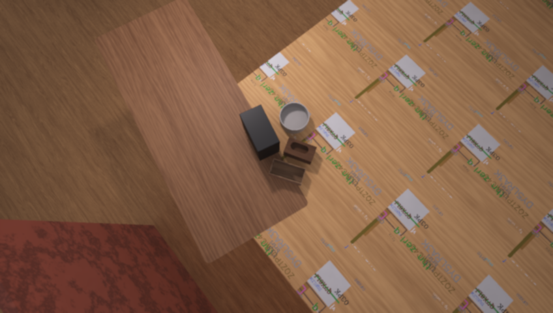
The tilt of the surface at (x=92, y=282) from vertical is 0 degrees.
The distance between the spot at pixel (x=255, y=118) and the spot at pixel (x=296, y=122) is 13 centimeters.
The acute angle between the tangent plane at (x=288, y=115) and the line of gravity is 90 degrees.
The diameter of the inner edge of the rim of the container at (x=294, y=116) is 7 centimeters.
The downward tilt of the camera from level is 77 degrees.
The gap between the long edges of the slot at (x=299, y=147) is 2 centimeters.
